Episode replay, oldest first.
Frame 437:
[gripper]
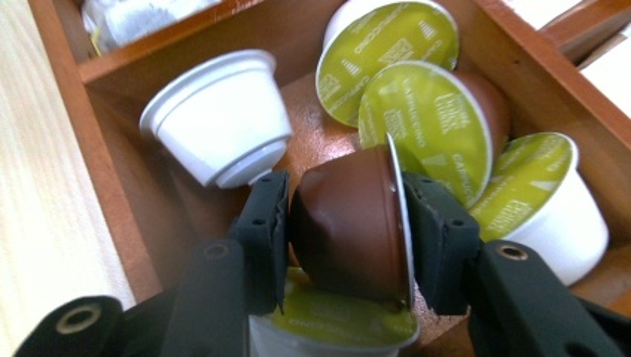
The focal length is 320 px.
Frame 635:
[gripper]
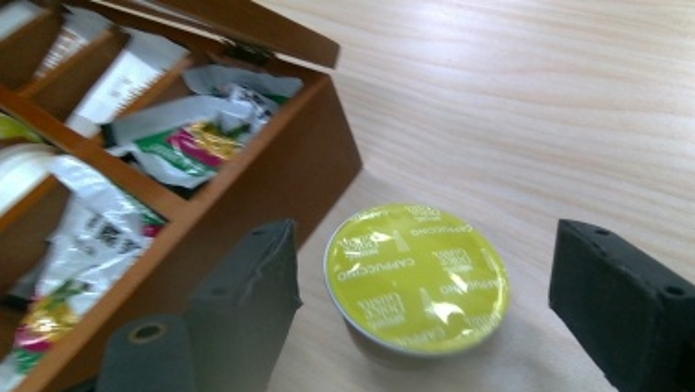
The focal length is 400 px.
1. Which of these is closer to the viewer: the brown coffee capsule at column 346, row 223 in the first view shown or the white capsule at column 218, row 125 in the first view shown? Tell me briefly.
Pretty sure it's the brown coffee capsule.
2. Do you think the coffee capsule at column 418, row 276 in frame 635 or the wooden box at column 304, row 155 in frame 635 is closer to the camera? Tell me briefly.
That's the coffee capsule.
